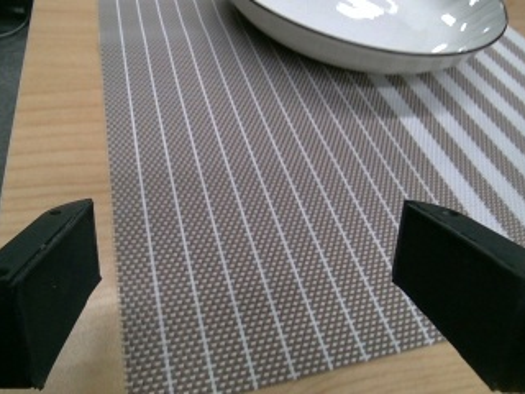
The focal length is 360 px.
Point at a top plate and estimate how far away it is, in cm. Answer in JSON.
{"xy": [409, 38], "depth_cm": 24.2}
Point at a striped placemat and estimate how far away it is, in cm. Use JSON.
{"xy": [276, 150], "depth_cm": 16.6}
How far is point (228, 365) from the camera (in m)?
0.111
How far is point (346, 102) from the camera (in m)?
0.193
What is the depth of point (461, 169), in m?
0.172
